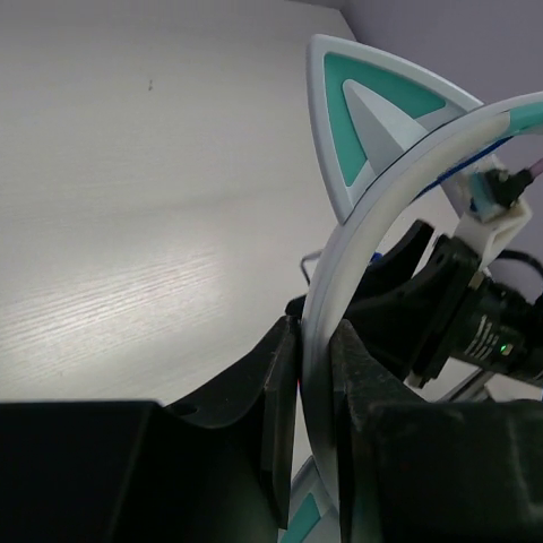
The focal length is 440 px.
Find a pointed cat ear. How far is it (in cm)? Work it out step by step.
Location: (376, 102)
Opposite edges: (310, 45), (402, 153)
Size in pixels = sqrt((402 - 310)^2 + (153 - 45)^2) = 142 px
Real size ≈ 3.9 cm
Distance from the camera = focal length * real size / size in pixels = 440 * 3.9 / 142 = 12.1 cm
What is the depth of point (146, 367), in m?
0.406
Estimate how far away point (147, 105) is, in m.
0.518
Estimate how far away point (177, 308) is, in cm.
44.3
